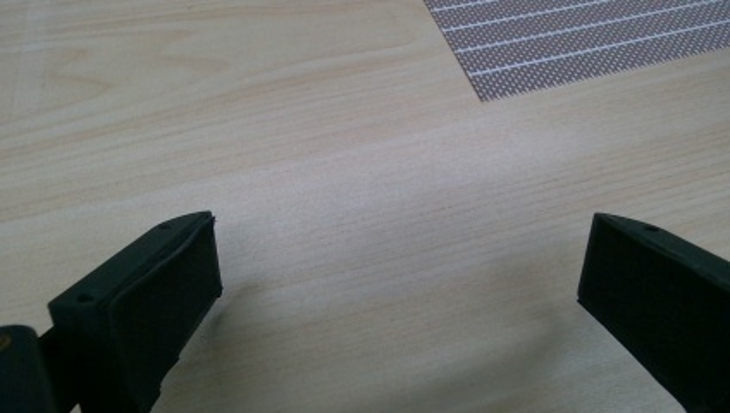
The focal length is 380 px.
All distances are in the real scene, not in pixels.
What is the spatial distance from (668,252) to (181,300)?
0.300 ft

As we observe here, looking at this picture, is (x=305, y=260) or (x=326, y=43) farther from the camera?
(x=326, y=43)

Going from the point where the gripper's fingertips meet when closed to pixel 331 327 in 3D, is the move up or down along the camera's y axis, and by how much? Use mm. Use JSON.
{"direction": "down", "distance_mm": 25}

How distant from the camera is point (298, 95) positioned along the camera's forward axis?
5.30 inches

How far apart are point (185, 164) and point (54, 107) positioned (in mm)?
56

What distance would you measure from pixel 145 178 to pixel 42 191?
1.23 inches

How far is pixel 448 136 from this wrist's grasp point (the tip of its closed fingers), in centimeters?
3.9

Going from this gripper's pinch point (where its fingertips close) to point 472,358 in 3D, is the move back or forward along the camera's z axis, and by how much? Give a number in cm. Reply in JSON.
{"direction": "back", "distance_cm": 1.8}

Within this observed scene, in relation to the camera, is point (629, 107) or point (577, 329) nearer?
point (577, 329)

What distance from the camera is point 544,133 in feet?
0.420

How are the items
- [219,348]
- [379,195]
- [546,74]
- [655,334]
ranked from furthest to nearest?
1. [546,74]
2. [379,195]
3. [219,348]
4. [655,334]

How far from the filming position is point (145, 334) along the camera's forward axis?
63mm

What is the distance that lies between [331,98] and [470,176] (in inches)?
2.21

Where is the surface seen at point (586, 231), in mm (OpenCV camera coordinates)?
(67, 7, 112)

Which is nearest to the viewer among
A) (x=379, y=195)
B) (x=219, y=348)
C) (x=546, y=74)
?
(x=219, y=348)

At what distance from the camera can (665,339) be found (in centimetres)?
6.8

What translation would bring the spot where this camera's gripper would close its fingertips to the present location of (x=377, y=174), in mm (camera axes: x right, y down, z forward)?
(-5, -18, 6)

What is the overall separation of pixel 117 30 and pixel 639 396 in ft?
0.699

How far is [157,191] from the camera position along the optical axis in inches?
4.58

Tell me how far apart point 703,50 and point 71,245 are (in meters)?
0.234

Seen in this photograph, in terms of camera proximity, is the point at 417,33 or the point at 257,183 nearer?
the point at 257,183

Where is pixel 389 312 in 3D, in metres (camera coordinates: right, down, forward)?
(0.007, 0.028, 0.101)

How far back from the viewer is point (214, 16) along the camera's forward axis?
0.503 ft

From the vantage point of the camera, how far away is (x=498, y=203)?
0.380 feet

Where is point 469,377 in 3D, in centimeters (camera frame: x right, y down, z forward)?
(2.6, 4.3, 9.4)

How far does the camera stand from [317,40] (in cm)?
14.7

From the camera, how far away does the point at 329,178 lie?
4.69 inches
